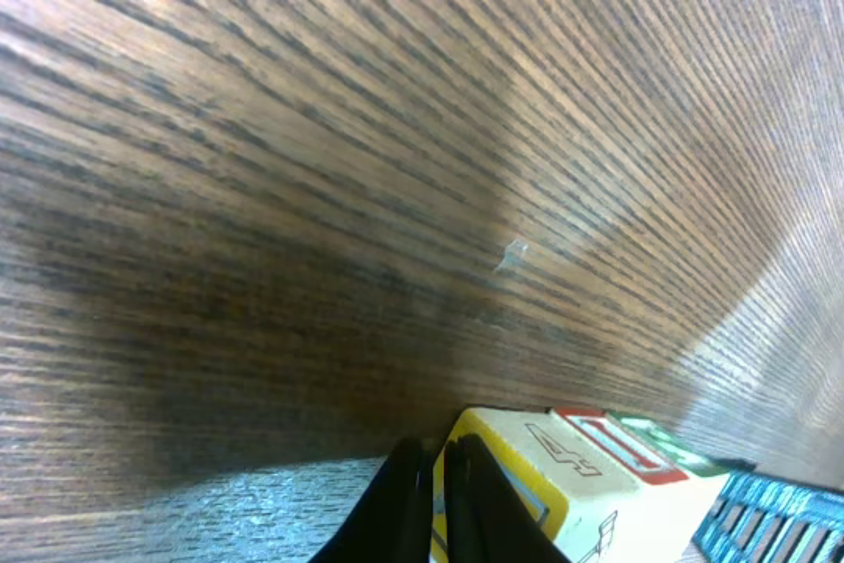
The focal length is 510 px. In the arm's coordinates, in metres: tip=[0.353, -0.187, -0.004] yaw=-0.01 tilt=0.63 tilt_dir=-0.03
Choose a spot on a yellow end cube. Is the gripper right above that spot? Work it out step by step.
Yellow end cube: pixel (530, 468)
Where the gripper would land: (412, 432)
Gap right in the picture: about 0.012 m
Gap up in the picture: about 0.001 m
Picture right, in the arm's axes = (cos(yaw), sin(yaw)) = (cos(-0.01), sin(-0.01)) = (1.000, -0.010)
Picture up, in the arm's axes = (-sin(yaw), cos(yaw)) = (0.010, 1.000)
Move = gap right * picture right + gap up * picture up = 0.012 * (1.000, -0.010) + 0.001 * (0.010, 1.000) = (0.012, 0.001) m
New position = tip + move = (0.353, -0.187) + (0.012, 0.001) = (0.365, -0.186) m
Distance to move = sqrt(0.012^2 + 0.001^2) = 0.012 m
Lined up (within 0.02 m)? 0.012 < 0.02, so yes
